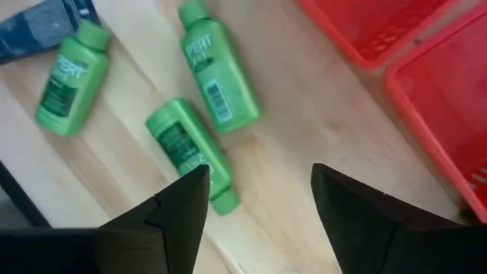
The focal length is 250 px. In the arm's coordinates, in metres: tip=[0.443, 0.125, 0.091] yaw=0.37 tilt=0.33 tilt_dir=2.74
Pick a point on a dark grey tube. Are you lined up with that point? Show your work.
Dark grey tube: pixel (55, 24)
Where the gripper would land: (283, 144)
Gap right in the picture ≈ -0.191 m
Gap up in the picture ≈ 0.099 m
Picture right, in the arm's axes = (cos(yaw), sin(yaw)) = (cos(0.37), sin(0.37)) = (0.932, 0.362)
Picture up, in the arm's axes = (-sin(yaw), cos(yaw)) = (-0.362, 0.932)
Move = gap right * picture right + gap up * picture up = -0.191 * (0.932, 0.362) + 0.099 * (-0.362, 0.932) = (-0.214, 0.023) m
New position = tip + move = (0.443, 0.125) + (-0.214, 0.023) = (0.229, 0.148) m
Distance to move = sqrt((-0.214)^2 + 0.023^2) = 0.215 m
Lined up (within 0.02 m)? 0.215 >= 0.02, so no
